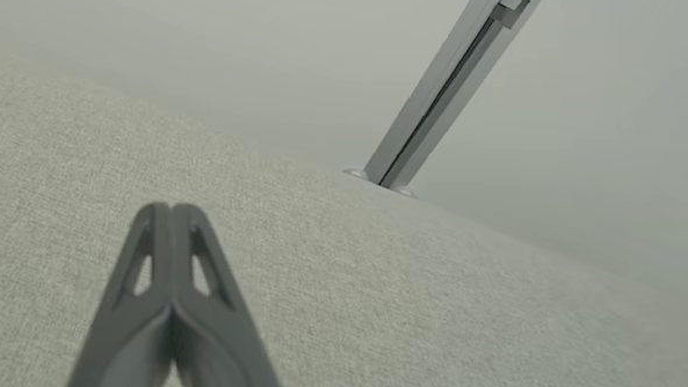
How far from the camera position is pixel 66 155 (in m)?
0.290

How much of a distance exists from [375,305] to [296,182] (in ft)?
0.381

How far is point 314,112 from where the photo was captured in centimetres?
73.9

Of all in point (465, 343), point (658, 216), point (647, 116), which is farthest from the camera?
point (658, 216)

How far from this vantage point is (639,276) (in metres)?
0.925

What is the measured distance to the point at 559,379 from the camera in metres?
0.336

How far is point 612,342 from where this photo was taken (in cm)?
40.5

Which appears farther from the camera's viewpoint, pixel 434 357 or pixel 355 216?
pixel 355 216

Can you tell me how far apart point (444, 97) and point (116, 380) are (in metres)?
0.719

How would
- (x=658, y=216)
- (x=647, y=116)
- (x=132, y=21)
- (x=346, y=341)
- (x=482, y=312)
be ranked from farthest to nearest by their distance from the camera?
1. (x=658, y=216)
2. (x=647, y=116)
3. (x=132, y=21)
4. (x=482, y=312)
5. (x=346, y=341)

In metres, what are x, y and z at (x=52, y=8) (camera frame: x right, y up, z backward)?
(-0.346, 0.228, -0.627)

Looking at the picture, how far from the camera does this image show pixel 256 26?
0.670 m

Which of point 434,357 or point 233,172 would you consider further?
point 233,172

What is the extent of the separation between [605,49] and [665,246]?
1.036 feet

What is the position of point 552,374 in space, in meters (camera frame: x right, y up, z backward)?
(0.105, -0.094, -0.336)

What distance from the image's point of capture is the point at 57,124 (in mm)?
316

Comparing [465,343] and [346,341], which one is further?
[465,343]

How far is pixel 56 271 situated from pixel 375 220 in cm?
22.7

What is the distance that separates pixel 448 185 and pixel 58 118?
0.583 meters

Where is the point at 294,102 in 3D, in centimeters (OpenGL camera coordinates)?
(-6.2, 11.6, -72.9)

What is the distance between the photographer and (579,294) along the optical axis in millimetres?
446

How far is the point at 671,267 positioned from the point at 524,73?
37.9cm

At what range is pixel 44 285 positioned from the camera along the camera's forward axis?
0.211 meters
